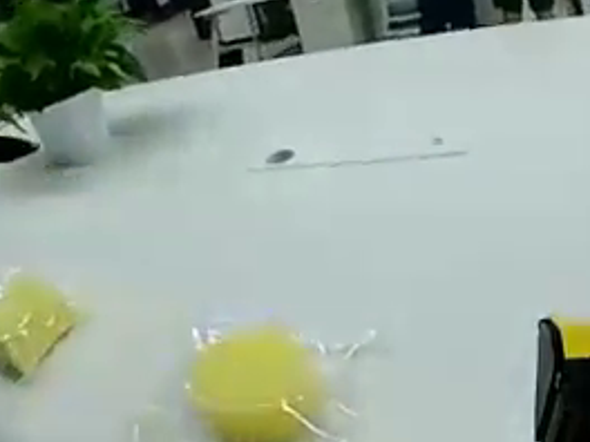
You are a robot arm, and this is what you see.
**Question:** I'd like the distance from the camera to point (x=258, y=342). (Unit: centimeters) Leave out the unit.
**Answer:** 30.2

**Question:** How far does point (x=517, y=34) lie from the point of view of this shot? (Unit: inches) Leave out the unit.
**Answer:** 34.2

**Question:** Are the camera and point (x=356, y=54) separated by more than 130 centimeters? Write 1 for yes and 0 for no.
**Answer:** 0

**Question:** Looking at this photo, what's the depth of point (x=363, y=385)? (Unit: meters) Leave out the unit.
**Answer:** 0.300

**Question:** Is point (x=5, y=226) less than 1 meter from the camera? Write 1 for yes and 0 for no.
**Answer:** 1

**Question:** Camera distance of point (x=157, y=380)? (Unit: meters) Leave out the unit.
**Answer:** 0.340

